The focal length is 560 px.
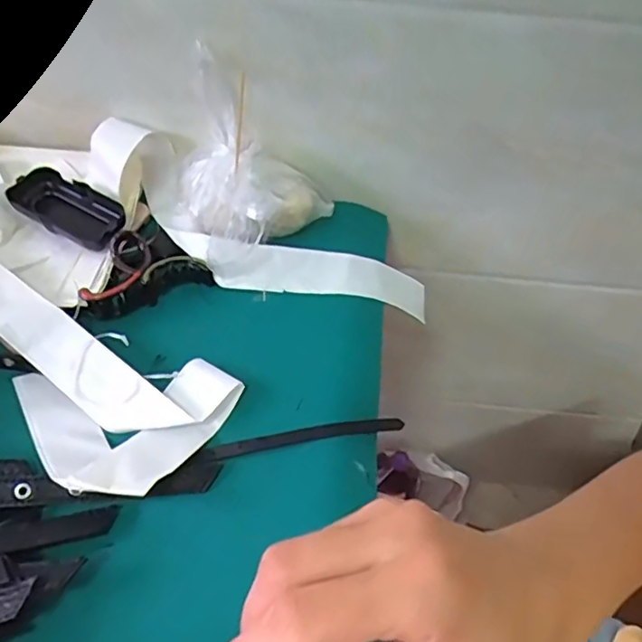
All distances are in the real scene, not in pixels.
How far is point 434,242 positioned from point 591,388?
1.401 ft

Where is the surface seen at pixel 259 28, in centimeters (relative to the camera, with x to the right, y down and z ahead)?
(-5.3, -25.0, 48.1)

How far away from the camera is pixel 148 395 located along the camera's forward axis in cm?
42.2

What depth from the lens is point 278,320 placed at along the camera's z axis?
0.510 meters

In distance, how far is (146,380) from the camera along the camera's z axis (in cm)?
42.4

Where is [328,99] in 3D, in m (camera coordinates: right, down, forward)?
(0.007, -0.210, 0.536)

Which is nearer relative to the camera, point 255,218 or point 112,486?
point 112,486

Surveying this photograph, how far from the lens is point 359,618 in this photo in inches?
6.52

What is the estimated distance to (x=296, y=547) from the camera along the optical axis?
0.185 metres

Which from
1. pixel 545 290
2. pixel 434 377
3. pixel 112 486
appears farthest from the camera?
pixel 434 377

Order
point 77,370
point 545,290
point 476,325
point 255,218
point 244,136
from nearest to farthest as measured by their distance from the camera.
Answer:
1. point 77,370
2. point 255,218
3. point 244,136
4. point 545,290
5. point 476,325

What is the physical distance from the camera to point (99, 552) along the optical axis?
1.225ft

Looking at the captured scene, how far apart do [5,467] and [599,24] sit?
57.6 cm

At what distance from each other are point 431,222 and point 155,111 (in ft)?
1.029

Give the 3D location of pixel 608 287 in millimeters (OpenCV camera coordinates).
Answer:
(358, -42, 702)

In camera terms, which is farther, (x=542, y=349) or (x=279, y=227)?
(x=542, y=349)

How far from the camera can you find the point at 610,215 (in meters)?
0.616

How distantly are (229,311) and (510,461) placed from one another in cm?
80.4

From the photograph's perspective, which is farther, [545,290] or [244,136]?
[545,290]

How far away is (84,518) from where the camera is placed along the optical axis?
1.227 feet

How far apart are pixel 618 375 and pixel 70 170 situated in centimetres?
79.9

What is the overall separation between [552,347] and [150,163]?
59.6 centimetres

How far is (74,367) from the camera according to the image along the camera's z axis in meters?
0.436
